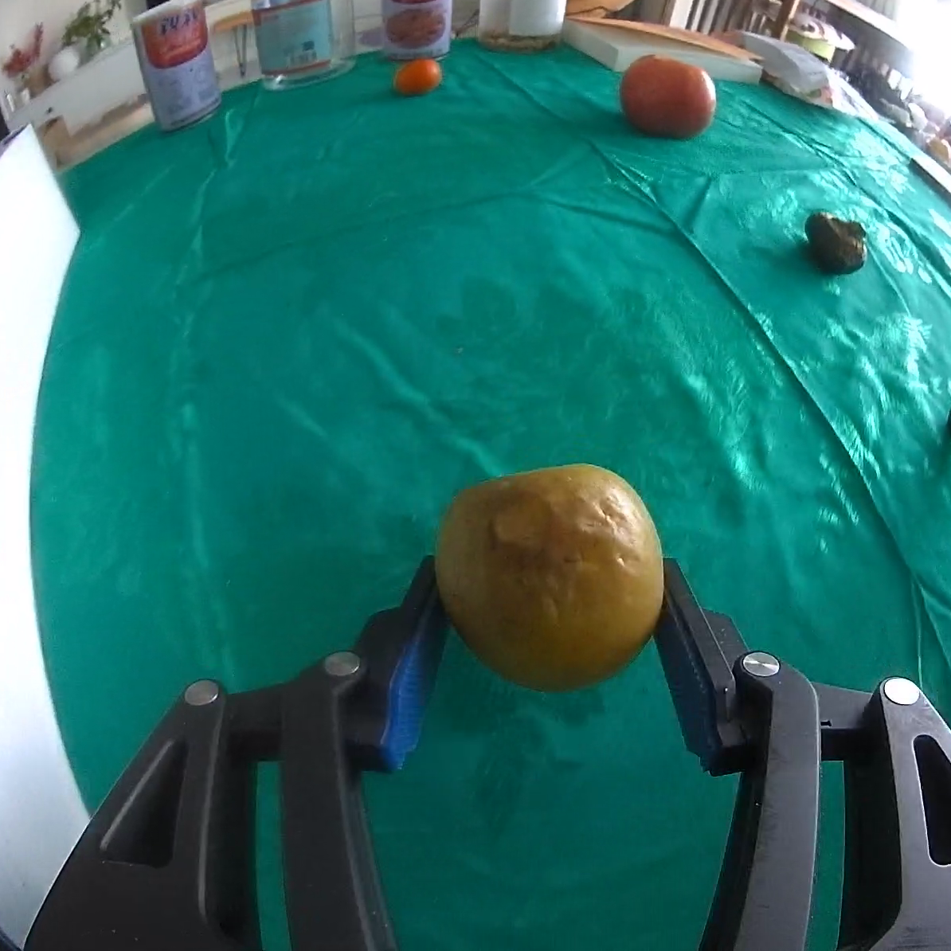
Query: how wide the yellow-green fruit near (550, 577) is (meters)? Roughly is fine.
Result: 0.04 m
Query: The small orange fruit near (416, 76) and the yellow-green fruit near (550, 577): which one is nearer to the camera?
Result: the yellow-green fruit
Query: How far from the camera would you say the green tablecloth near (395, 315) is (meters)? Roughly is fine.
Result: 0.18 m
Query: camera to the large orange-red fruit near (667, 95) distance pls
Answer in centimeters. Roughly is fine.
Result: 25 cm
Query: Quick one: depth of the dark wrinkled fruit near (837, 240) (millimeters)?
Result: 224 mm
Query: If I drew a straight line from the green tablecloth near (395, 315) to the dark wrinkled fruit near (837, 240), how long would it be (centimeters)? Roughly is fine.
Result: 23 cm
